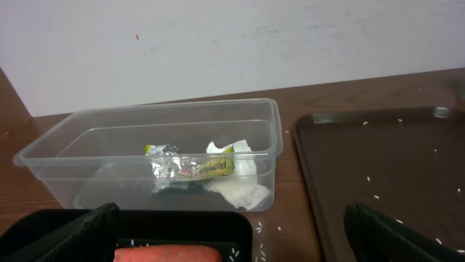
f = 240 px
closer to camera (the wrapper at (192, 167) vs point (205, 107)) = the wrapper at (192, 167)
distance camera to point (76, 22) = 51.9 cm
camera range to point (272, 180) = 26.7 cm
